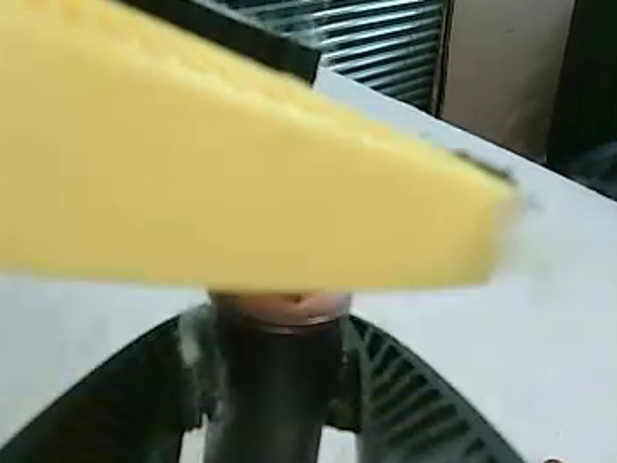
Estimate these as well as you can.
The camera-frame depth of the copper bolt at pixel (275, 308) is 11cm.
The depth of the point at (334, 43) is 128cm.
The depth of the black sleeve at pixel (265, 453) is 12cm.
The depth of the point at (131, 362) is 11cm.
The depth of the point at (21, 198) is 7cm.
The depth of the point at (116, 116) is 8cm.
